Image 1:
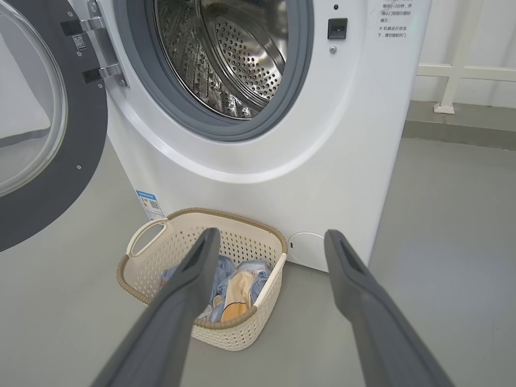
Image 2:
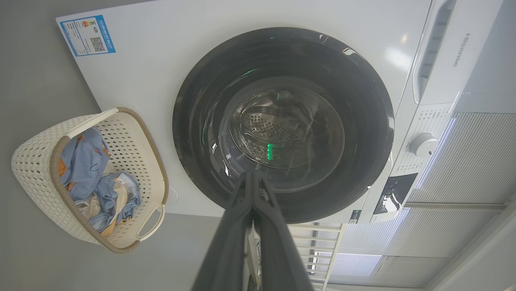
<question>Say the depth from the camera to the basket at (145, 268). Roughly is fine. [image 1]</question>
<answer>52 centimeters</answer>
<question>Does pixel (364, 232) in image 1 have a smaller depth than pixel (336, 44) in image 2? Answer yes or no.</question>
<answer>No</answer>
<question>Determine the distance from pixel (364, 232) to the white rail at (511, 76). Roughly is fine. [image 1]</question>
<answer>88 centimeters</answer>
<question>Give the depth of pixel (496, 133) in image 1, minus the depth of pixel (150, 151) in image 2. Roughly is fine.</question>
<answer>35 centimeters</answer>
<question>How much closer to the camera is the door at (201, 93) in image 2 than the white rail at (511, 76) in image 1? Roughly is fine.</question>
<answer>42 centimeters</answer>
